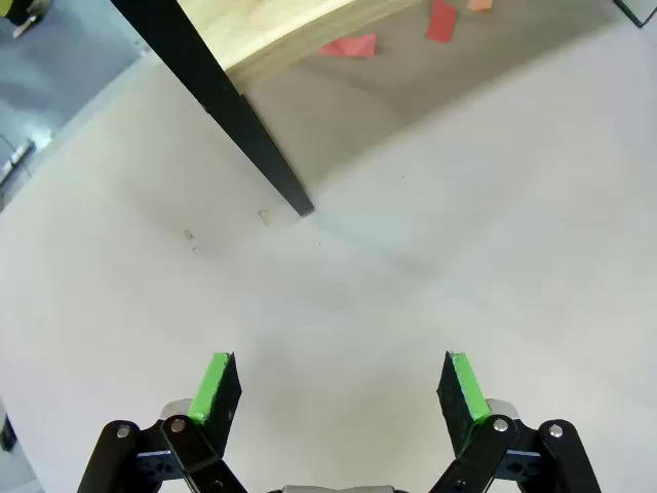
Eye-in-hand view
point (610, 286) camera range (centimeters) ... 22.0
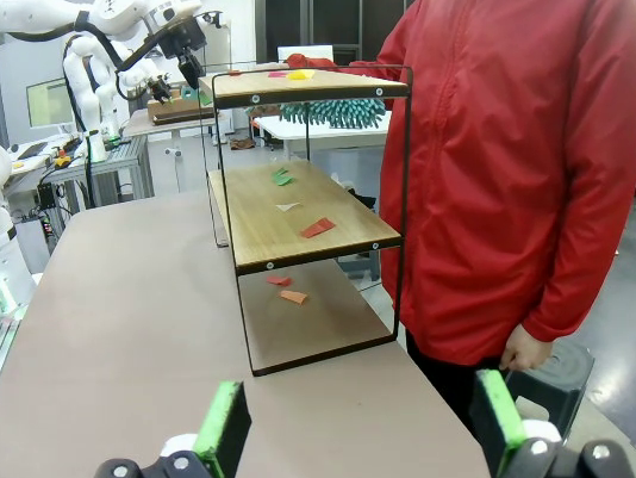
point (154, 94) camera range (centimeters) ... 236.2
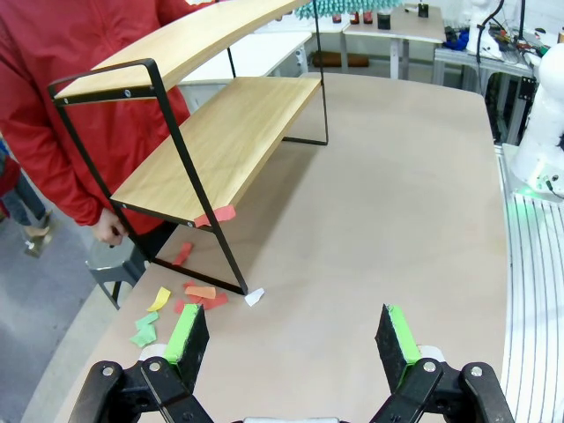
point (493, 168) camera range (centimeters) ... 59.1
